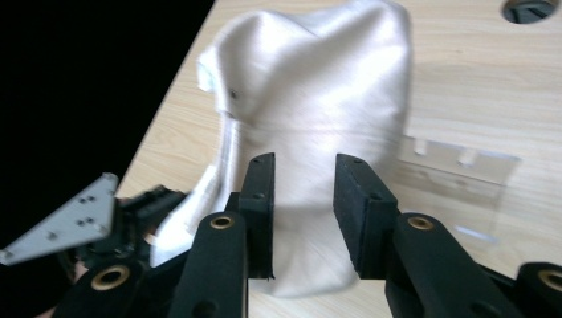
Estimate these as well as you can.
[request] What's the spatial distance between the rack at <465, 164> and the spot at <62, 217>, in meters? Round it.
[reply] Around 0.37 m, point to point.
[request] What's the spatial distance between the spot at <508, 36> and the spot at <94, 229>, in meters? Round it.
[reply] Around 0.45 m, point to point.
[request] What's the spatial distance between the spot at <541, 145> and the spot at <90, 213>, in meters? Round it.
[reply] Around 0.41 m, point to point.
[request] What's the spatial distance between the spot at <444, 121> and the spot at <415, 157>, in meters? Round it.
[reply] Around 0.05 m, point to point.
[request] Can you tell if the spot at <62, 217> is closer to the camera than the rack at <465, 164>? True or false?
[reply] true
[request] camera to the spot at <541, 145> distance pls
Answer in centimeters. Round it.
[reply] It's 26 cm away.
